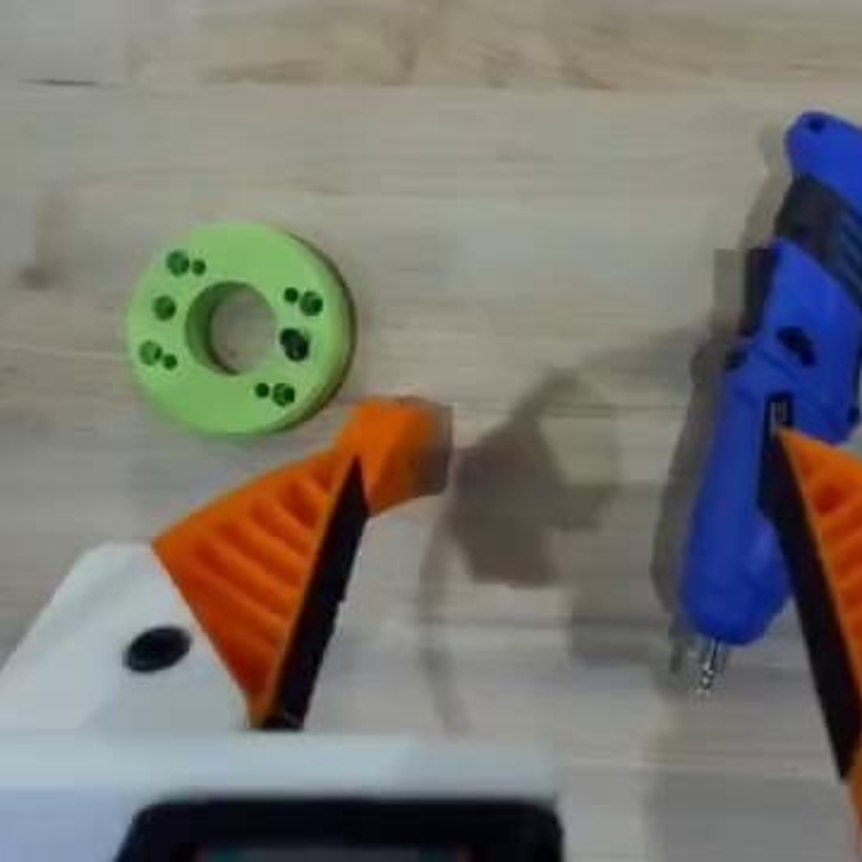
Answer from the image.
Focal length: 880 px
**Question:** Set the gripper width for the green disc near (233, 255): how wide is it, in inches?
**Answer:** Looks like 3.6 in.

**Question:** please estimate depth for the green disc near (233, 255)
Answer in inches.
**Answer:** The green disc near (233, 255) sits about 14.0 in away.

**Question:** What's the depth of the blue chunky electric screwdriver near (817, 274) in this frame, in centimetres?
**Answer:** The camera is 32.7 cm from the blue chunky electric screwdriver near (817, 274).

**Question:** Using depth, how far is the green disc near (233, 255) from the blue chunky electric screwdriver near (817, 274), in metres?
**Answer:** It comes to 0.230 m.

